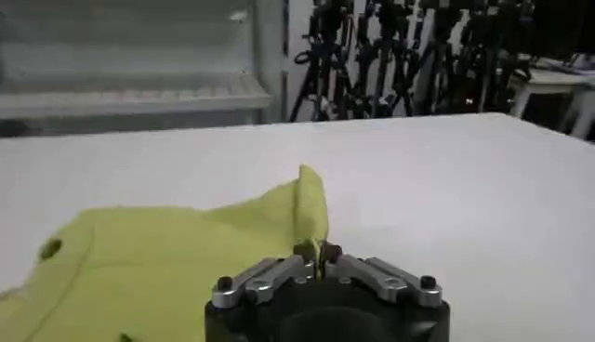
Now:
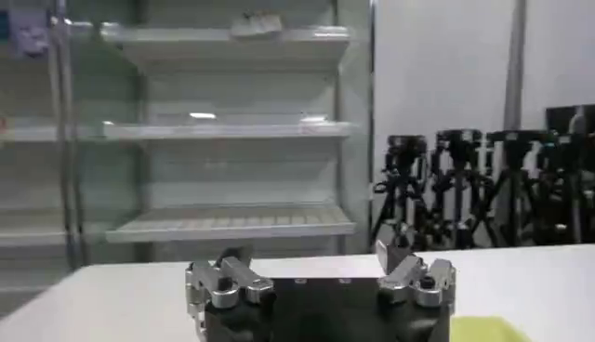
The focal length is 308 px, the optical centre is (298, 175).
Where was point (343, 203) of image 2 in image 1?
[260, 74]
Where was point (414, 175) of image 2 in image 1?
[338, 41]
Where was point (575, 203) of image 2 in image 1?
[485, 80]
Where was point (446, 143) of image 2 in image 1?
[377, 6]
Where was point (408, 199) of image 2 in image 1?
[330, 70]
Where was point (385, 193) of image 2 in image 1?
[307, 64]
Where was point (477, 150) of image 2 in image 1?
[408, 18]
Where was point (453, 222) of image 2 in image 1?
[374, 98]
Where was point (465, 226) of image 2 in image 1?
[385, 102]
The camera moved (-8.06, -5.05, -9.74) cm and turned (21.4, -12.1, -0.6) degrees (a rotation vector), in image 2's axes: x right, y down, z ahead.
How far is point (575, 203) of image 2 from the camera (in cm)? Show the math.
Match in image 1: (485, 80)
Lens distortion: small
Corrected for the turn = (485, 80) rotated by (-21.4, 12.1, 0.6) degrees = (577, 195)
Disparity in y = 195 − 203 = -8 px, too small to triangulate
Depth ≈ 134.6 cm
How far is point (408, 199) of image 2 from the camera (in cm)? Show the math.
Match in image 1: (330, 70)
Lens distortion: small
Corrected for the turn = (330, 70) rotated by (-21.4, 12.1, 0.6) degrees = (396, 188)
Disparity in x = 396 − 408 = -12 px
Pixels from centre = 396 − 298 = 98 px
Depth = (focal length × move right − pixels from centre × move ahead) / disparity = (308 × (-8.06) − 98 × (-9.74)) / (-12) = (-2482.48 − (-954.52)) / (-12) = -1527.96 / (-12) = 127.3 cm
